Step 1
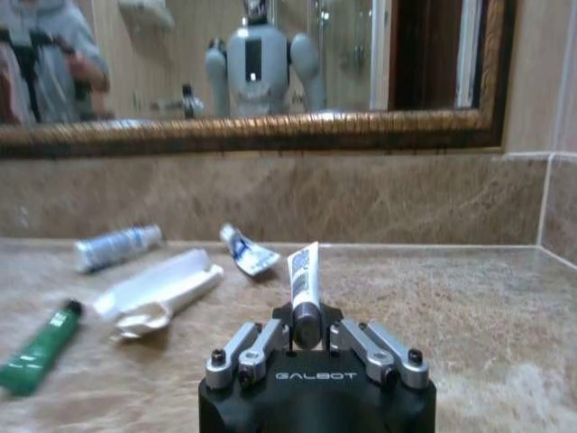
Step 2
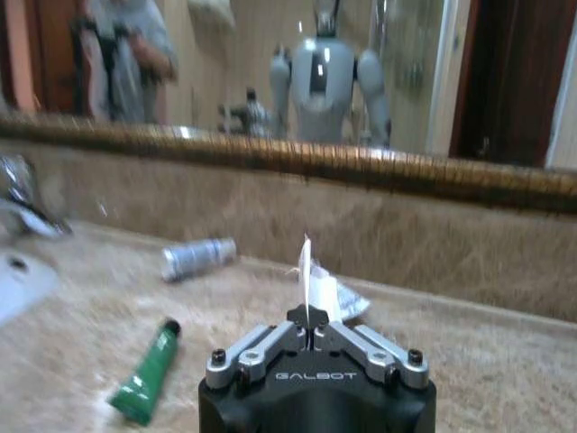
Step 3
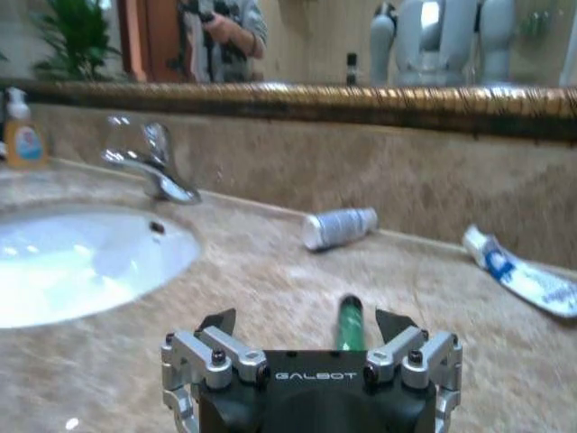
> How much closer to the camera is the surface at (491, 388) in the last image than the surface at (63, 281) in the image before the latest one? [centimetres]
21.9
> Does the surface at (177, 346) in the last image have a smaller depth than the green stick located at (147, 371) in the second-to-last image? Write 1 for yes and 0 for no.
1
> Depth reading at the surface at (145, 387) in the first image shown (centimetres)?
26.0
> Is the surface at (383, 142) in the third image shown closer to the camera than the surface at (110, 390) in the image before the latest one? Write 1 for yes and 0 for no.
0
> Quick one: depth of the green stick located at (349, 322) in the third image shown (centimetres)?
26.0
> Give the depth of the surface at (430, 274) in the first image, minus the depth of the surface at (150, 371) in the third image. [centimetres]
19.4
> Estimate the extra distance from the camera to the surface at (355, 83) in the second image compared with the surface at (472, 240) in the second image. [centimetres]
72.8
